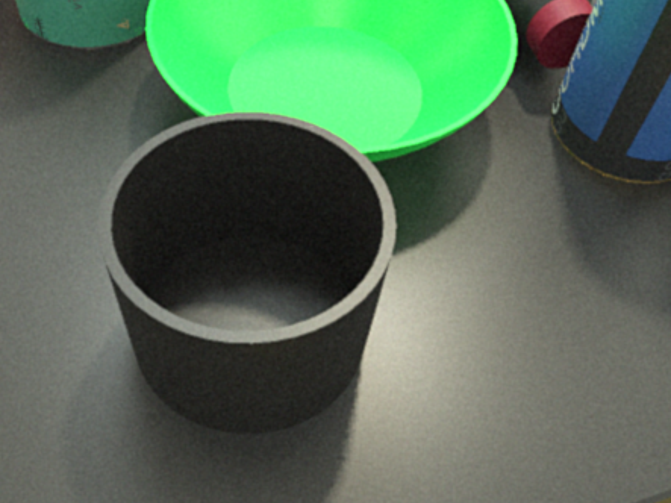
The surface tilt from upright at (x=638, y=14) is 0 deg.
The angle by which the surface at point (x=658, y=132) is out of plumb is 0 deg.
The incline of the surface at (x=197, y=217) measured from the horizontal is 88 deg.
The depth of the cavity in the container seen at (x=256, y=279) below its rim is 62 millimetres.
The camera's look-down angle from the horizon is 53 deg.
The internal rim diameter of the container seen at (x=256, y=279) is 82 millimetres.
